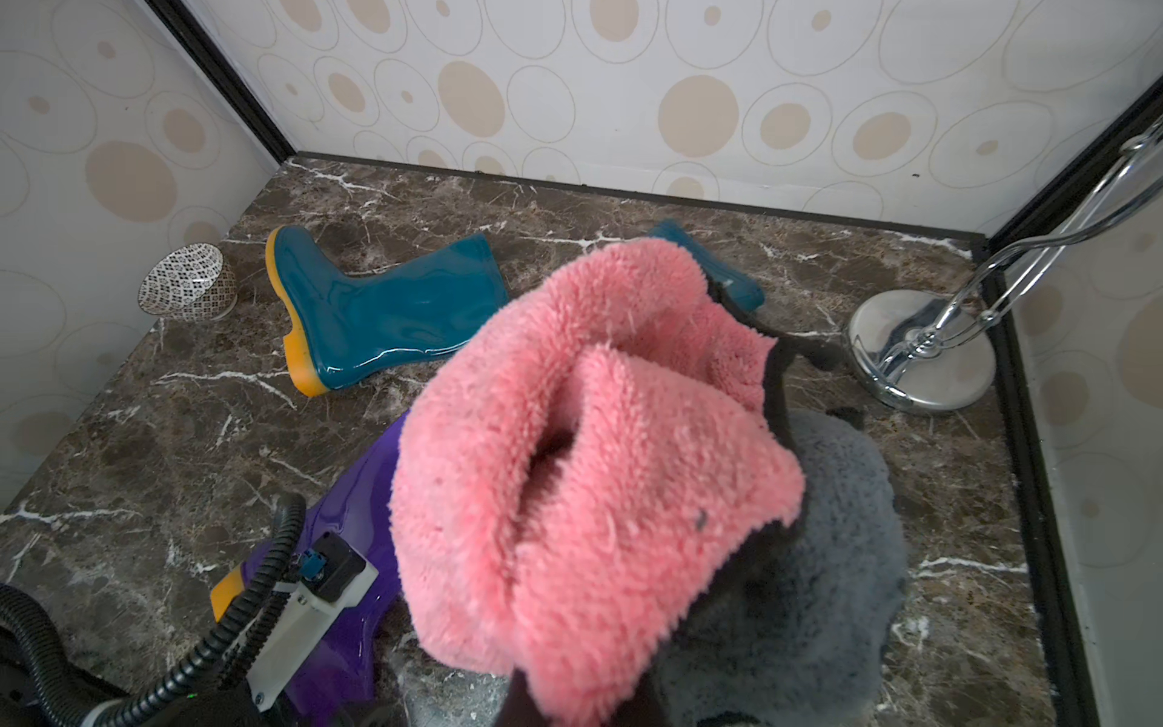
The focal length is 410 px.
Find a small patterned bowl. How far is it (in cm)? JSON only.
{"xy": [188, 289], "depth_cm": 59.6}
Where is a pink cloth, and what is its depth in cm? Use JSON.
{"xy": [668, 473], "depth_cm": 6.5}
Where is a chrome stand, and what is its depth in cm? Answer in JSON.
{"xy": [922, 359], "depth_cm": 44.6}
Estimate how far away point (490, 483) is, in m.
0.07
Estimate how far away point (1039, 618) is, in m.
0.35
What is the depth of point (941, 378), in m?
0.44
